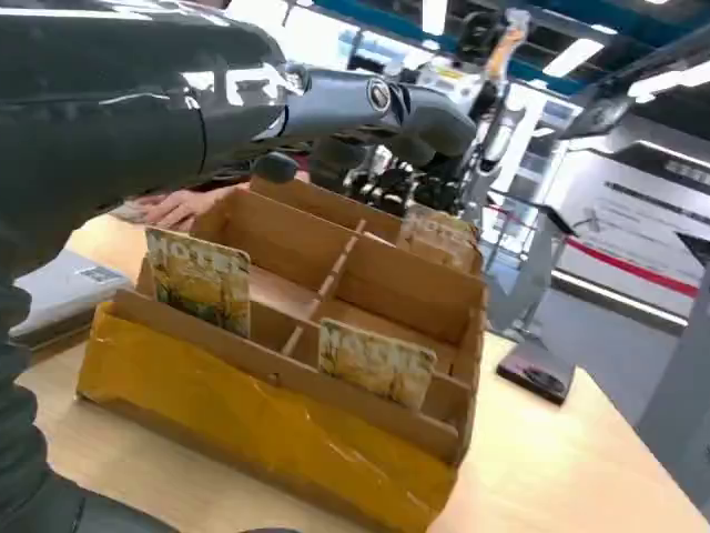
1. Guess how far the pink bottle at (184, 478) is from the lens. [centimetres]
I can't spot any pink bottle.
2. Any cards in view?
yes
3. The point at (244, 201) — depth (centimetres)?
roughly 33.2 centimetres
